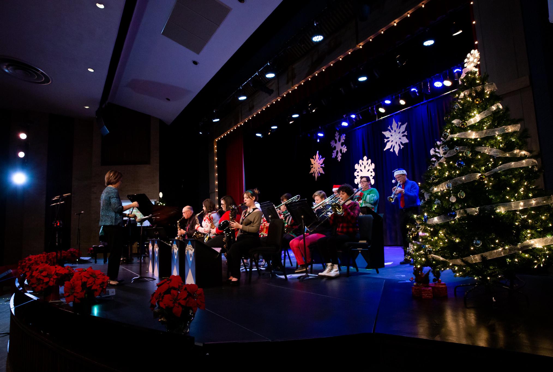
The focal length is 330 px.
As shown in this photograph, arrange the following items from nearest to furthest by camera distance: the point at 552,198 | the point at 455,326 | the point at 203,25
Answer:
the point at 455,326, the point at 552,198, the point at 203,25

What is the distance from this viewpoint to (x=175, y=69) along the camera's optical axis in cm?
916

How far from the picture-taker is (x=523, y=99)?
13.2ft

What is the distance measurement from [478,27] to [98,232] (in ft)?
40.9

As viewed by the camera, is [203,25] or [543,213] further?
[203,25]

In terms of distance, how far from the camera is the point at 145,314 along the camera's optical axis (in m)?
3.14

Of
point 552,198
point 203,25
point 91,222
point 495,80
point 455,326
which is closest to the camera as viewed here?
point 455,326

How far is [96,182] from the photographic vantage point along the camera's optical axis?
1199 cm

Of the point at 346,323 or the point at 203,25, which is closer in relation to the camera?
the point at 346,323

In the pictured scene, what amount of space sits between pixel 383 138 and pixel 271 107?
3.28 metres

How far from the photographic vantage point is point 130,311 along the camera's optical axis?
3.26 meters

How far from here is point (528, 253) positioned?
2867mm

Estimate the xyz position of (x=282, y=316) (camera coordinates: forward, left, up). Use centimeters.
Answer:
(283, -5, -110)

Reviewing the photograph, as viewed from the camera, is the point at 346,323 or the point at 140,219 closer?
the point at 346,323

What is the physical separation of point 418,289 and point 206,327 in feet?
6.76

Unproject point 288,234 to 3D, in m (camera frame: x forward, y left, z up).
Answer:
(6.45, -0.22, -0.94)

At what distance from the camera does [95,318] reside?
6.97 feet

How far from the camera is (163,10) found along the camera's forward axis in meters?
6.78

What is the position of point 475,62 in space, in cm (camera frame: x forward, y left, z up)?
(395, -235, 146)

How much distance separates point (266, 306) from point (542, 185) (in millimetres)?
3412

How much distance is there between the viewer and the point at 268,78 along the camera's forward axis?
8.51 metres

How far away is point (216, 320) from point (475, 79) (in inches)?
133

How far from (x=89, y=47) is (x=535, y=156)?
8938 mm
